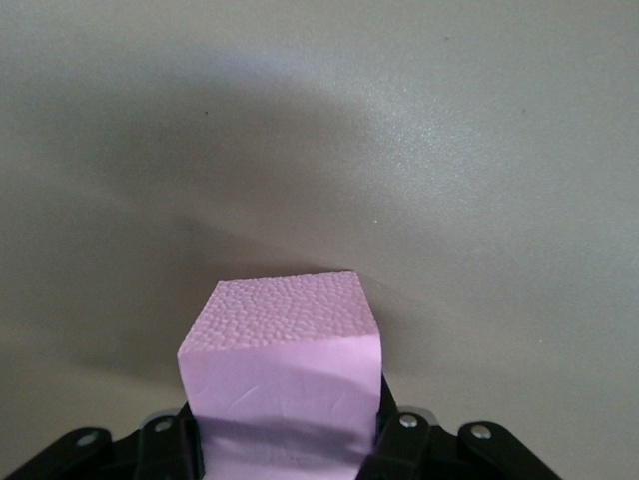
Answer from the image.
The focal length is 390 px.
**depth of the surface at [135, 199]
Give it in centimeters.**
15.3 cm, roughly.

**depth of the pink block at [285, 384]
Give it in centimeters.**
The pink block at [285, 384] sits about 10.9 cm away.

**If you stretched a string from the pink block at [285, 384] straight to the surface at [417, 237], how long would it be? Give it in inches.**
My estimate is 3.3 in.

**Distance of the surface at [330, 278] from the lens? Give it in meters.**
Somewhere near 0.155 m.

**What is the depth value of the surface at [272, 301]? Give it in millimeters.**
Close to 134 mm.

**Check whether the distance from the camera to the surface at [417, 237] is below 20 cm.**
yes

